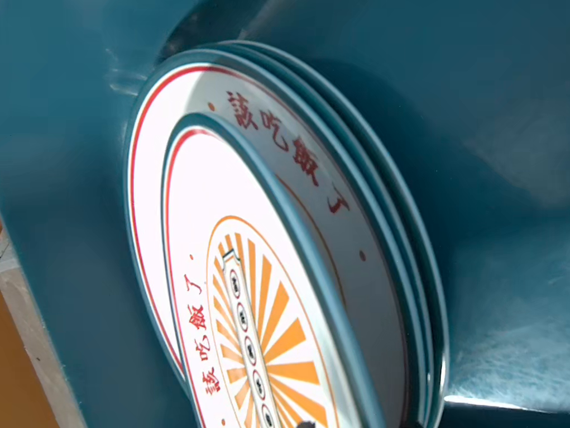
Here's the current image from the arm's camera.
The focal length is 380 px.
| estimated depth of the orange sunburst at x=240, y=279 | 15.3 cm |
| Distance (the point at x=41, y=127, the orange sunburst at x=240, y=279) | 13.4 cm |
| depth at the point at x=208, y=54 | 13.7 cm |
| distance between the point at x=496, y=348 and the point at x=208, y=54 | 13.4 cm |
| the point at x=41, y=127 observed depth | 21.5 cm |
